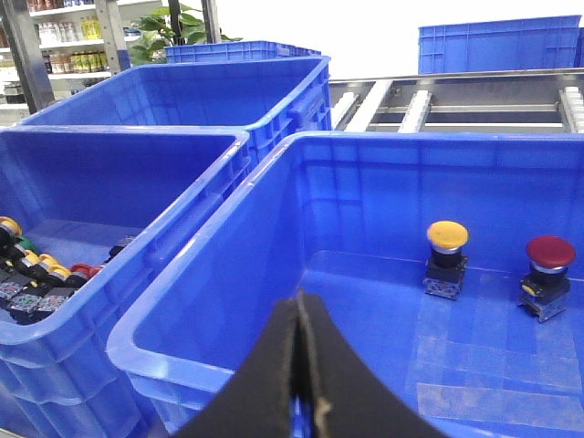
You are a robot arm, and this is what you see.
If the image is split into two equal columns numbered 0 and 1 from the right, which holds the yellow button located at (447, 234), column 0 or column 1?
1: column 0 2: column 1
-> 1
Which way, right or left in the camera's view, would the red button located at (550, 251) move if kicked on the side turned toward the yellow button located at (447, 234)?
1: right 2: left
-> 1
In normalised coordinates running from -1 at the right edge to +1 at the left edge, is the red button located at (550, 251)'s horizontal coordinate positive or negative?
1: negative 2: positive
-> 1
If the camera pans left, does the crate located at (532, 43) leave the frame later or earlier than whatever is at the centre right now?
1: later 2: earlier
-> 2
